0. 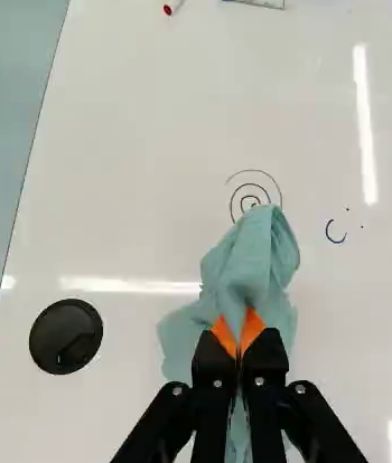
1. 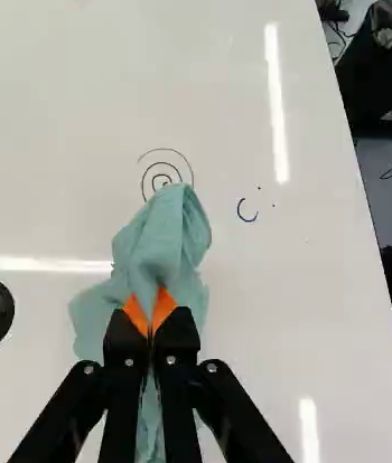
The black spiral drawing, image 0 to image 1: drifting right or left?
left
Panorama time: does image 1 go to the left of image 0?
no
